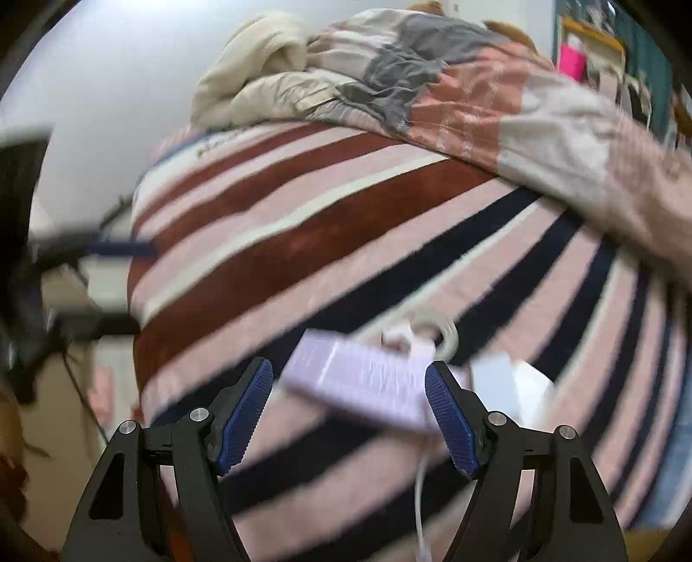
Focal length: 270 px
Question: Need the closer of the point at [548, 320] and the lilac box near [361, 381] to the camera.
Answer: The lilac box near [361, 381] sits closer.

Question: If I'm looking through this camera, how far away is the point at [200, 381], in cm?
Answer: Maybe 17.5 cm.

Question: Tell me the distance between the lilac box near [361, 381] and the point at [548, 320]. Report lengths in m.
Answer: Roughly 0.166 m in a straight line.

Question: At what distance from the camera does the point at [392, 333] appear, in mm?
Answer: Its depth is about 176 mm.

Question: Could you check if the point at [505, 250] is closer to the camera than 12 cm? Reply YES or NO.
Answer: NO

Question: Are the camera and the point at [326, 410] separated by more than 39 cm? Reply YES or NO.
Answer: NO

